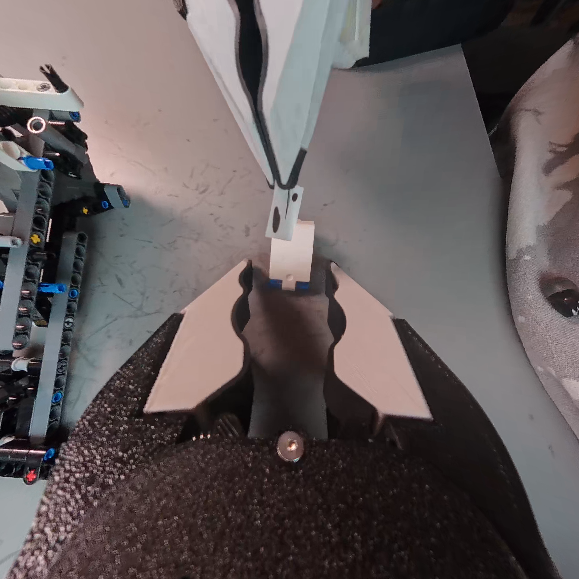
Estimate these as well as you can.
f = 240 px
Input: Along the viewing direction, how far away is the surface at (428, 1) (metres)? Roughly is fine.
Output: approx. 0.18 metres
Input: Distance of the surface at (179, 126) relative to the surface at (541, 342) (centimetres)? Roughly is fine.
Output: approx. 27 centimetres
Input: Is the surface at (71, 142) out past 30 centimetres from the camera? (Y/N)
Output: N
